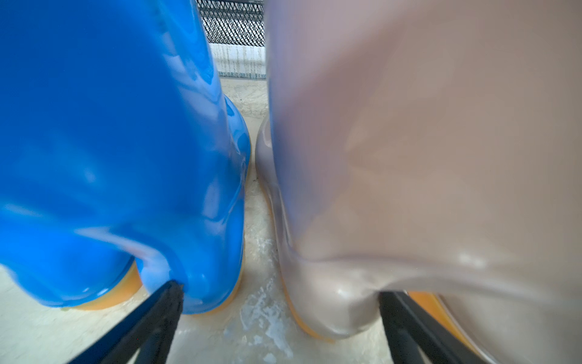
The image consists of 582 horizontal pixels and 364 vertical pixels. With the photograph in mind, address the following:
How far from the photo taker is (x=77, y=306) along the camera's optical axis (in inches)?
5.10

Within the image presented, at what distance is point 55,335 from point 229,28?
408mm

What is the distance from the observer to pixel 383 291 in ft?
0.326

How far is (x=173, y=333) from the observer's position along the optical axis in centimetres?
9.1

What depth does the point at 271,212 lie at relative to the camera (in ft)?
0.662

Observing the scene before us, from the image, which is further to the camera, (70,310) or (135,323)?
(70,310)

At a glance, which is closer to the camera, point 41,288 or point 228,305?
point 41,288

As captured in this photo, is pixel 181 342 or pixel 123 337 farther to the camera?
pixel 181 342

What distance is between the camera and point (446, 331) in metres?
0.072

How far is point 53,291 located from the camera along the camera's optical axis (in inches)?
4.32

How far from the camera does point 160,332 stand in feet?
0.259

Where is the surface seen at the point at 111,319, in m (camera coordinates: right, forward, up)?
(-0.121, 0.145, -0.096)

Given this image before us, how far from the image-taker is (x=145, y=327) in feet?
0.224

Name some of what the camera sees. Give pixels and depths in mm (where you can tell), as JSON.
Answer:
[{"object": "beige boot", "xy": [424, 157]}, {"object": "black rack", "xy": [233, 22], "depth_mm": 347}, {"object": "blue boot", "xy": [109, 157]}]

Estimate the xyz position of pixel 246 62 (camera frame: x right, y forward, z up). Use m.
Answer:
(-0.065, 0.379, 0.199)

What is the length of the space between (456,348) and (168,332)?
0.106m

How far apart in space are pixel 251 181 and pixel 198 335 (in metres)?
0.133
